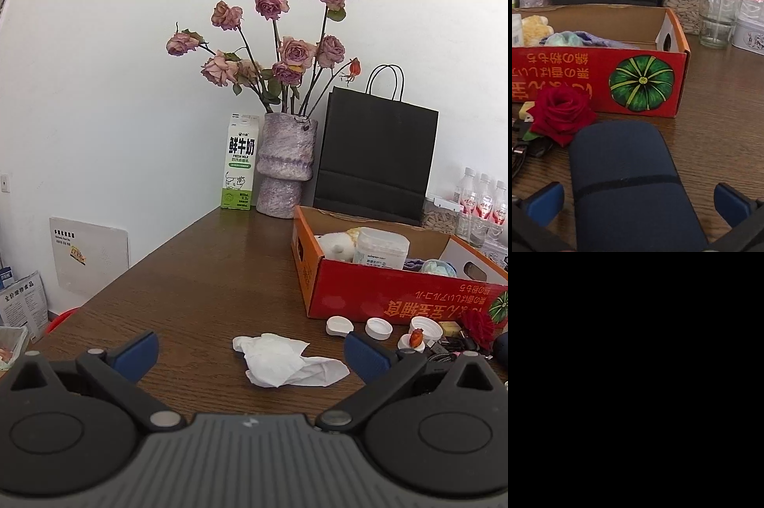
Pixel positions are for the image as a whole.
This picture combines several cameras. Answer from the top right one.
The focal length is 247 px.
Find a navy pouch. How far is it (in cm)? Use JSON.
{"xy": [626, 165], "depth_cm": 15.3}
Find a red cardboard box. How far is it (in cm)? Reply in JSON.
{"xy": [554, 76], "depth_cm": 21.9}
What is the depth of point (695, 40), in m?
0.487
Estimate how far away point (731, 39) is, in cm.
48.4
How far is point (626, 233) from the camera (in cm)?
11.5
